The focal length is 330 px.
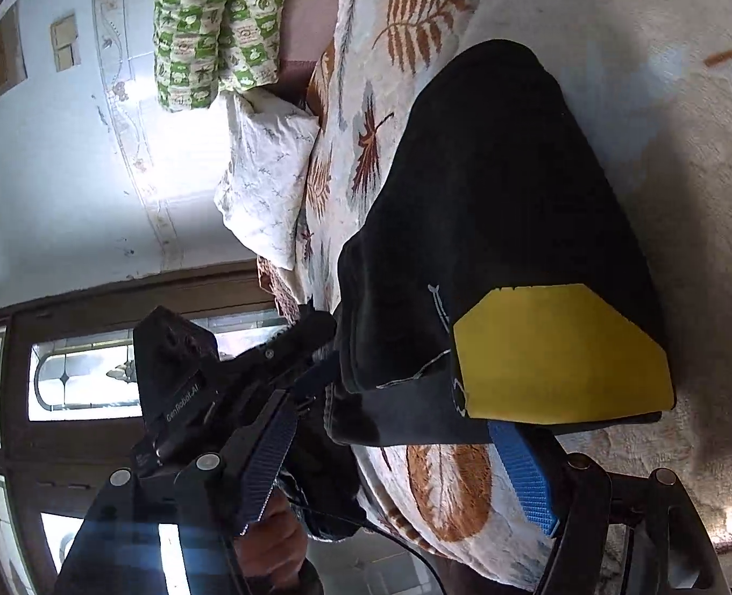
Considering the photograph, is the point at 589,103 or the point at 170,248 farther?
the point at 170,248

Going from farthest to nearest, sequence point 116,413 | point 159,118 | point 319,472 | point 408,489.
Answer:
point 116,413 → point 159,118 → point 319,472 → point 408,489

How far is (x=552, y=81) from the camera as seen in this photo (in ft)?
0.296

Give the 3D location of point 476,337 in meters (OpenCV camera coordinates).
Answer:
(0.031, 0.011, 0.089)

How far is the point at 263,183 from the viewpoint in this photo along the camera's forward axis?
59.2 centimetres

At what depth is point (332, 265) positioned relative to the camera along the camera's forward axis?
48.9cm

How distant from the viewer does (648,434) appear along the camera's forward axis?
0.228 feet

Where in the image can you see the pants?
(498,196)

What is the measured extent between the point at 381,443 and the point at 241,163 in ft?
1.876

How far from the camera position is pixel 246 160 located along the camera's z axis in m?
0.575

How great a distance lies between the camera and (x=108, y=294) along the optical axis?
1139mm

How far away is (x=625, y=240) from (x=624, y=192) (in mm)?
23

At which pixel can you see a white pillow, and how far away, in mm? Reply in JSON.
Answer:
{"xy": [268, 174], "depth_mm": 574}

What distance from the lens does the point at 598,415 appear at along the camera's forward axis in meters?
0.062

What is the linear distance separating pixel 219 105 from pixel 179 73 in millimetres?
506

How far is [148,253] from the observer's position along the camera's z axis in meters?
1.213

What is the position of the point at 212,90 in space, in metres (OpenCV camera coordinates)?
(-0.258, -0.340, 0.425)

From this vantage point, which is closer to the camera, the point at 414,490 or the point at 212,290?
the point at 414,490

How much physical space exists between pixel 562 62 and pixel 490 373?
0.120 meters
